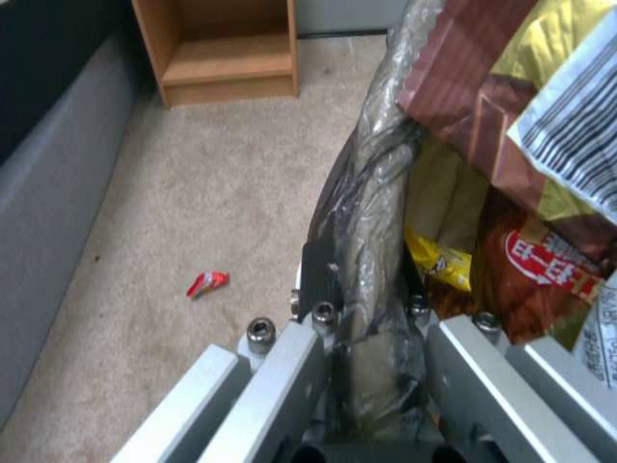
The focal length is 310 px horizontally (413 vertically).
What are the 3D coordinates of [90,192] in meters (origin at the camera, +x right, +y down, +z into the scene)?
(-0.462, -0.070, 0.675)

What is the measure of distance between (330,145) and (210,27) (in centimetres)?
57.2

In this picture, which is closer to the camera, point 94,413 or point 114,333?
point 94,413

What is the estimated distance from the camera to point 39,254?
0.522 m

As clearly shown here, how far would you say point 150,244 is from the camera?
0.647 meters

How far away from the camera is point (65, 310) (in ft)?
1.862

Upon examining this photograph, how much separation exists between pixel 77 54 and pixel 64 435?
0.533 metres

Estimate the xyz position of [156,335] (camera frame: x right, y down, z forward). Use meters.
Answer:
(-0.256, 0.127, 0.539)

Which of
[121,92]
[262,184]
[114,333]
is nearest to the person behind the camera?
[114,333]

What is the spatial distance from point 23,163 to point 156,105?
48.0 cm

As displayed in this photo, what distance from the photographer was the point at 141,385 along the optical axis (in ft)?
1.620

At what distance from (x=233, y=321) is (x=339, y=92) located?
613mm

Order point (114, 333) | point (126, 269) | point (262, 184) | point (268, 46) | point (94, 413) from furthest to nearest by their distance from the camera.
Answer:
point (268, 46) > point (262, 184) > point (126, 269) > point (114, 333) > point (94, 413)

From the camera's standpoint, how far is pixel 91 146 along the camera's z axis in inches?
26.66

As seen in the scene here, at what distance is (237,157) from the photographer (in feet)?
2.586

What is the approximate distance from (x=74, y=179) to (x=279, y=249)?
409mm

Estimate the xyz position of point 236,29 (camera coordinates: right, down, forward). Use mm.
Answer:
(-233, -509, 1040)

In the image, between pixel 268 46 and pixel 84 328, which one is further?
pixel 268 46

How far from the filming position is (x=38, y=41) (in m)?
0.534

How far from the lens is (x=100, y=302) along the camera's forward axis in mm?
574

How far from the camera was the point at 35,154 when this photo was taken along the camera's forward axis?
51.4 centimetres

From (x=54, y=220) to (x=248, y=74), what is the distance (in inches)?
21.12

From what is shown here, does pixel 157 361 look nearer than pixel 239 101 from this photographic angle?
Yes
